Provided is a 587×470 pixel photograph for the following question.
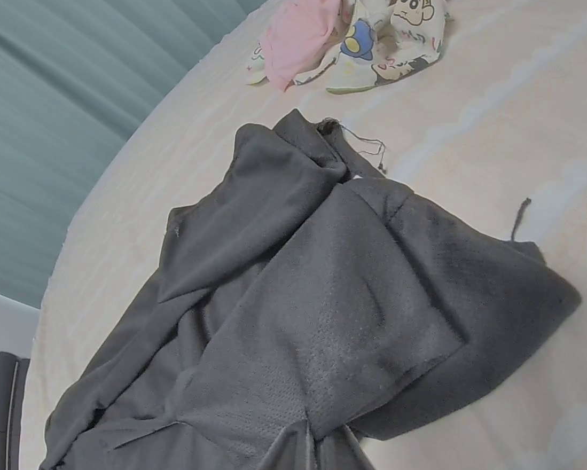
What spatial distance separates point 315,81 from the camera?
0.929 ft

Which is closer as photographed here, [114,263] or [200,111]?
[114,263]

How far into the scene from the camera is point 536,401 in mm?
67

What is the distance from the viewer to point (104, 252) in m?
0.47

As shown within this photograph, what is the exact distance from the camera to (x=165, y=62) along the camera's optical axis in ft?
4.08

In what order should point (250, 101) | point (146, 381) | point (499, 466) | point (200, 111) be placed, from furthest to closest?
1. point (200, 111)
2. point (250, 101)
3. point (146, 381)
4. point (499, 466)

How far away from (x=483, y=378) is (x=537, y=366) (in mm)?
25

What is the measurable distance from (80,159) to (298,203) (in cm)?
178.5

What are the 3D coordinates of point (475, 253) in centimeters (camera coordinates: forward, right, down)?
(9.3, 6.9, 0.5)

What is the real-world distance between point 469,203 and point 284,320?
0.355 feet

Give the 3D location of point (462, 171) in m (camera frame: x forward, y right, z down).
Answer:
(0.137, 0.092, -0.037)

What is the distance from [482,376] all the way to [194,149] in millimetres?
429

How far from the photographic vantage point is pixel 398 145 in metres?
0.17

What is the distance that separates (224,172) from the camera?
29.7 cm

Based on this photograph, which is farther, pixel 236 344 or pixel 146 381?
pixel 146 381

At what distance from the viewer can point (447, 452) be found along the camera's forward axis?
0.248ft

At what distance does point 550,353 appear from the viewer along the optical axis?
0.07 m

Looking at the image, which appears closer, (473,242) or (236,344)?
(473,242)

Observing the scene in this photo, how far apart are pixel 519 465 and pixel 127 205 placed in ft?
2.05

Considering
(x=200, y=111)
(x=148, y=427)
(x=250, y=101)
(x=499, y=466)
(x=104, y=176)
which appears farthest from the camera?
(x=104, y=176)

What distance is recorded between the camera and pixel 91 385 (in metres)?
0.24

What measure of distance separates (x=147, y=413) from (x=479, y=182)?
278 mm

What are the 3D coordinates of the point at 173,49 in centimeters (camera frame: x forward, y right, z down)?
(122.0, -59.7, -94.1)
